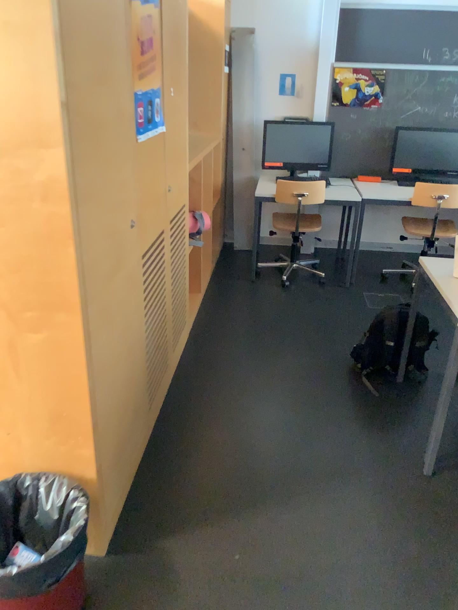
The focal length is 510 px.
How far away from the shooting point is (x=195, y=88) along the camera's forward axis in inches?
159

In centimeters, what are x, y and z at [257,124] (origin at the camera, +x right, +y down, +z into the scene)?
(27, -158, 460)

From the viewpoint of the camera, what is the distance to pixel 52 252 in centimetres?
130

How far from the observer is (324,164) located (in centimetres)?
434

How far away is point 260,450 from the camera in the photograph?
2.26 meters

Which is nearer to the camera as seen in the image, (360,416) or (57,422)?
(57,422)

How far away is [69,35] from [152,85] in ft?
2.86

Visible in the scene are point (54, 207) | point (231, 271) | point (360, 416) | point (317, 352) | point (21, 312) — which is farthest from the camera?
point (231, 271)

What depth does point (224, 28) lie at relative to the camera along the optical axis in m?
4.23

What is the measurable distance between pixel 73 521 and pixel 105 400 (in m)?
0.41

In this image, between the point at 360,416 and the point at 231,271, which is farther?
the point at 231,271

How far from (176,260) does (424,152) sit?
2663mm

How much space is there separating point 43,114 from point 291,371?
207cm

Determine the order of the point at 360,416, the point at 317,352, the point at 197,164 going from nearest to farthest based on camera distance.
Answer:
the point at 360,416, the point at 317,352, the point at 197,164

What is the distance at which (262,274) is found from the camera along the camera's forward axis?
14.0 feet

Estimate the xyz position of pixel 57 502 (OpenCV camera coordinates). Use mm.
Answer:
(-502, 602, 1492)

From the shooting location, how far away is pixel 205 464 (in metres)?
2.17

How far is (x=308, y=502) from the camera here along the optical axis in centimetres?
199

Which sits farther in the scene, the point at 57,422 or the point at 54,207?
the point at 57,422

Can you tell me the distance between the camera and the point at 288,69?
4422 millimetres

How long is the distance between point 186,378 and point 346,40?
3188mm

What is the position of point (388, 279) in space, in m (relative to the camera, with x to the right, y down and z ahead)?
(1.34, -0.16, 4.24)

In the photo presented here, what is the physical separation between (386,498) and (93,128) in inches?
68.2
